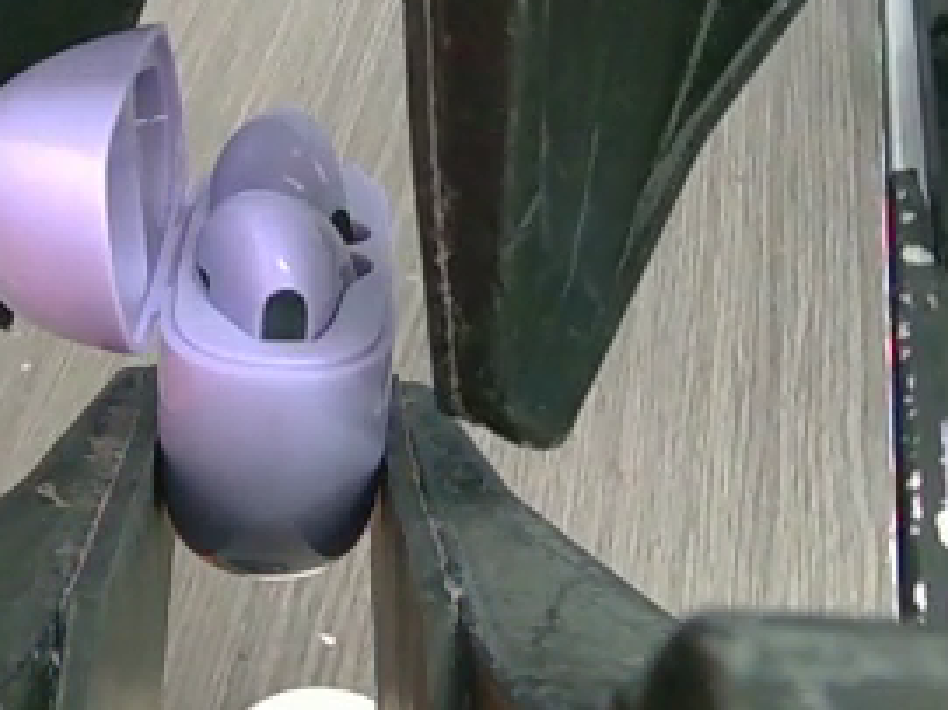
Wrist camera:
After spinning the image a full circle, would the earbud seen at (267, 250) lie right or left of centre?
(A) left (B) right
(A)
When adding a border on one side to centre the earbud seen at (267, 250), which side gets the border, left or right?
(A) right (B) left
(B)
